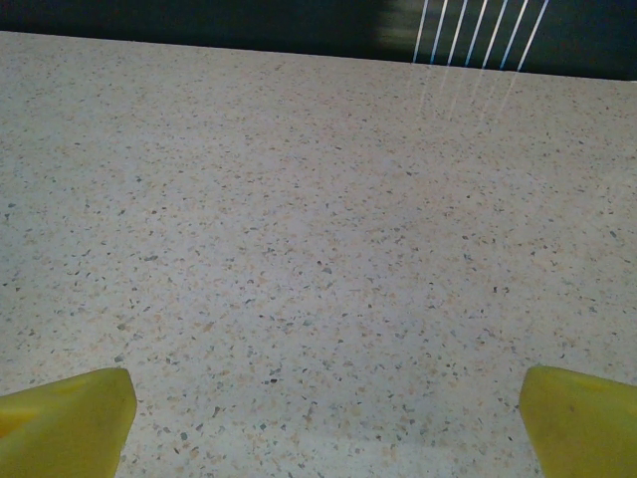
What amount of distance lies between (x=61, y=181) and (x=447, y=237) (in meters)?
0.261

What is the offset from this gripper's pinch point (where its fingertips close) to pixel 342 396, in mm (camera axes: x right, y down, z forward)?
(9, 35, 84)

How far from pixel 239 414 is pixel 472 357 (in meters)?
0.114

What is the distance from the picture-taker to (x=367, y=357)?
19.0 centimetres

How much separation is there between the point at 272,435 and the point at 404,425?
57 mm

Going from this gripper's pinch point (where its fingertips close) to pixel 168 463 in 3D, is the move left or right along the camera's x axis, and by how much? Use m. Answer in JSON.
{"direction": "left", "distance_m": 0.063}

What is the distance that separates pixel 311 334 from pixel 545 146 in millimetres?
255

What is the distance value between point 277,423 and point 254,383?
0.069 feet

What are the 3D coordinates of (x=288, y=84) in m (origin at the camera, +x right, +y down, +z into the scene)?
(-0.030, -0.150, 0.366)

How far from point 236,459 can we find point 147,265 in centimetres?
11.7

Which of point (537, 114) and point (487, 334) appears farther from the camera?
point (537, 114)

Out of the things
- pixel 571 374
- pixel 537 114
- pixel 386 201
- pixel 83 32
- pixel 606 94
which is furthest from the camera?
pixel 83 32

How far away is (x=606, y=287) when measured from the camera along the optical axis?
8.79 inches

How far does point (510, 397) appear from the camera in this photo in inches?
7.05

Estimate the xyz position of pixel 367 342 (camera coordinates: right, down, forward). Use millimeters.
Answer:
(24, 50, 195)

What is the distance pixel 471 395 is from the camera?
0.587 ft

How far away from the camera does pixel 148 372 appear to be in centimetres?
18.0

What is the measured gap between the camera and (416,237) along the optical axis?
24.3cm

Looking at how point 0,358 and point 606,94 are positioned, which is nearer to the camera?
point 0,358

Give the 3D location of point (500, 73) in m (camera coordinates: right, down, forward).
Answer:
(0.186, -0.175, 0.398)

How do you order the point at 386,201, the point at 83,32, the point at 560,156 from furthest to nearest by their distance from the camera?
the point at 83,32 > the point at 560,156 > the point at 386,201

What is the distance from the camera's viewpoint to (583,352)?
196 millimetres

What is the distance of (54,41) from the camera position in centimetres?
40.9

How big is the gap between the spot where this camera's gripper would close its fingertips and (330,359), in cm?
9.8

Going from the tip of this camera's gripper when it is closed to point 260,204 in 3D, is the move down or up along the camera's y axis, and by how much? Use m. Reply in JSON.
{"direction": "up", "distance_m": 0.060}

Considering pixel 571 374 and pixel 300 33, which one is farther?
pixel 300 33

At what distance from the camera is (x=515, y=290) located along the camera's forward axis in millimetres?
219
